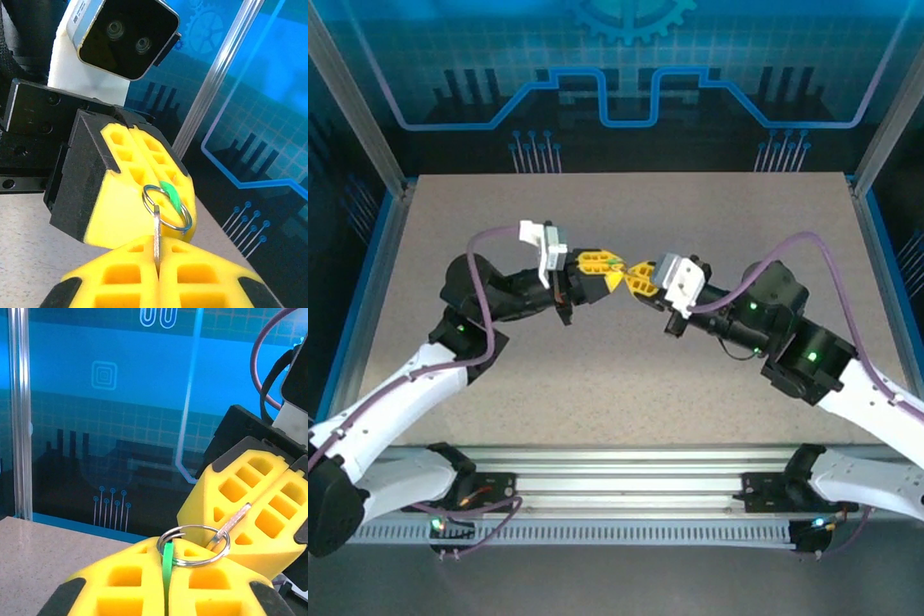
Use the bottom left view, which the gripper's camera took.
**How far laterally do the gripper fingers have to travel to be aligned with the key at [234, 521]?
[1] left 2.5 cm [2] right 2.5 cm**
[2]

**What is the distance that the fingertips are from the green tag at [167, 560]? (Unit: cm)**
2.2 cm

